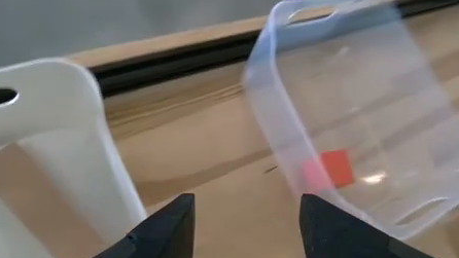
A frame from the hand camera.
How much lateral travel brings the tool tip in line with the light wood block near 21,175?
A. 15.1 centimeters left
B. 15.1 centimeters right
A.
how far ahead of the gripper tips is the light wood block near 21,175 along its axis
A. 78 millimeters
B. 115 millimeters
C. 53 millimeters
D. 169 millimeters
B.
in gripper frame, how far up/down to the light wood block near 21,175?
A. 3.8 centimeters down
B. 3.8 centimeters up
A.
